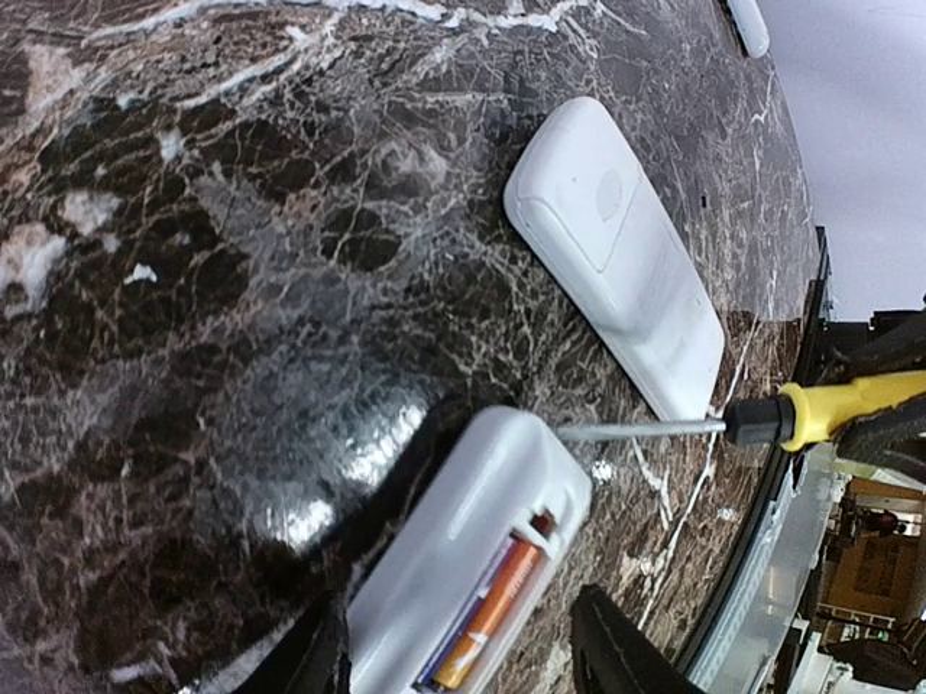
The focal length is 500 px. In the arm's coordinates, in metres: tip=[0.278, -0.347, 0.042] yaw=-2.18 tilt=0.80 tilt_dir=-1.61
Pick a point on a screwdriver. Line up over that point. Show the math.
Screwdriver: at (799, 418)
Going straight down, the gripper lands at: (436, 597)
Offset right in the picture ≈ 0.084 m
Offset up in the picture ≈ 0.033 m
Picture right, in the arm's axes = (cos(yaw), sin(yaw)) = (cos(-2.18), sin(-2.18)) = (-0.572, -0.820)
Picture up, in the arm's axes = (-sin(yaw), cos(yaw)) = (0.820, -0.572)
Move = offset right × picture right + offset up × picture up = 0.084 × (-0.572, -0.820) + 0.033 × (0.820, -0.572) = (-0.021, -0.088) m
Target = tip + move = (0.278, -0.347) + (-0.021, -0.088) = (0.257, -0.435) m
Length of the move = √((-0.021)² + (-0.088)²) = 0.090 m
Already lined up (within 0.02 m)? 0.090 ≥ 0.02, so no
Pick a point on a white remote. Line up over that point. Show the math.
White remote: at (583, 203)
Going straight down, the gripper lands at: (436, 597)
Offset right in the picture ≈ 0.052 m
Offset up in the picture ≈ 0.093 m
Picture right, in the arm's axes = (cos(yaw), sin(yaw)) = (cos(-2.18), sin(-2.18)) = (-0.572, -0.820)
Picture up, in the arm's axes = (-sin(yaw), cos(yaw)) = (0.820, -0.572)
Move = offset right × picture right + offset up × picture up = 0.052 × (-0.572, -0.820) + 0.093 × (0.820, -0.572) = (0.047, -0.096) m
Target = tip + move = (0.278, -0.347) + (0.047, -0.096) = (0.325, -0.443) m
Length of the move = √(0.047² + (-0.096)²) = 0.107 m
Already lined up (within 0.02 m)? 0.107 ≥ 0.02, so no
